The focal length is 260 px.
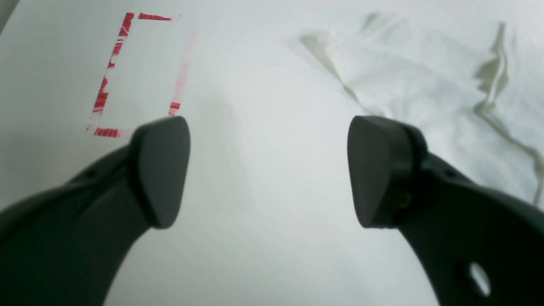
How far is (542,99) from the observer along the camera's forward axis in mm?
247

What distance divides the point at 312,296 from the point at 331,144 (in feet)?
0.42

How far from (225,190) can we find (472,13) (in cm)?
35.0

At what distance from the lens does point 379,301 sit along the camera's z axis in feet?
0.64

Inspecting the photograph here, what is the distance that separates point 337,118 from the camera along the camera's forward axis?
249mm

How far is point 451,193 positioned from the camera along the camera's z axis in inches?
2.56

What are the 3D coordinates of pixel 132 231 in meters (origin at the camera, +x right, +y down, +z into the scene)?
(-0.042, 0.024, 0.079)

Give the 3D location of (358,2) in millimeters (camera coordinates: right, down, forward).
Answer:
(103, -180, 306)

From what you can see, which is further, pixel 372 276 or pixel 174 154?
pixel 372 276

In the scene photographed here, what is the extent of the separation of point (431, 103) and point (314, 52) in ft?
0.42

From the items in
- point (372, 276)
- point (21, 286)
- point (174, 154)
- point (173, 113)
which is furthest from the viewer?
point (173, 113)

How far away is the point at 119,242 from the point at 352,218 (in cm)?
18.0

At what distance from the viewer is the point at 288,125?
0.818 feet

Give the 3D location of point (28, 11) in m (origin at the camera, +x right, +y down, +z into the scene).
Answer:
(-0.297, -0.173, 0.313)

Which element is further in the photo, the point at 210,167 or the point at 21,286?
the point at 210,167

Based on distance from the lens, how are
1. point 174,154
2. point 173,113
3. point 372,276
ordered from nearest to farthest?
point 174,154 → point 372,276 → point 173,113

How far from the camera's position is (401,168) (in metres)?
0.07

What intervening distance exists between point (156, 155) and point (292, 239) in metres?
0.15

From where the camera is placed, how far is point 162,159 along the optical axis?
8.8cm

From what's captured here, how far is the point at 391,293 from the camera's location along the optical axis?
0.20 metres

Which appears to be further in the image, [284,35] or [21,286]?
[284,35]

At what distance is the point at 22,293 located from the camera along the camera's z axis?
0.05 meters

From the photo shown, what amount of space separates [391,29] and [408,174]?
27.5 centimetres
